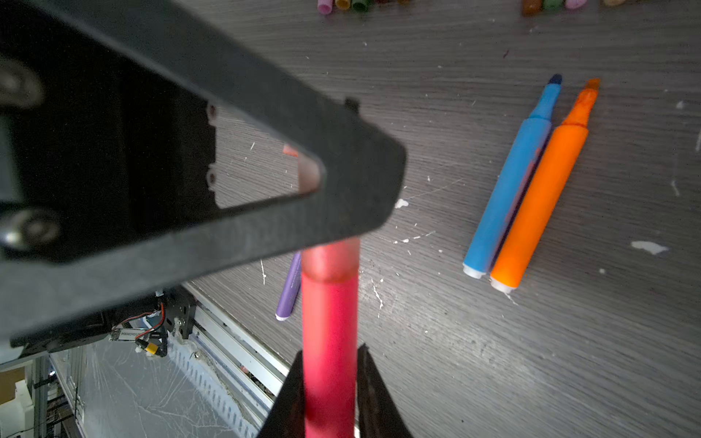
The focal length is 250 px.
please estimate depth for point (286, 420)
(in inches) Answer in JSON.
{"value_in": 2.4}
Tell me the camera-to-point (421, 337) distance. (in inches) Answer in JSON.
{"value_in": 7.7}
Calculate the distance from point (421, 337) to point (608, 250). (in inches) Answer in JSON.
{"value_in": 5.0}
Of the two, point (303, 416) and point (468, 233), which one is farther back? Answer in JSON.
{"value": "point (468, 233)"}
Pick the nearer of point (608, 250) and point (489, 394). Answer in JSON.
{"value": "point (608, 250)"}
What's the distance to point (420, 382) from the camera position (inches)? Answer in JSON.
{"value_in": 7.7}
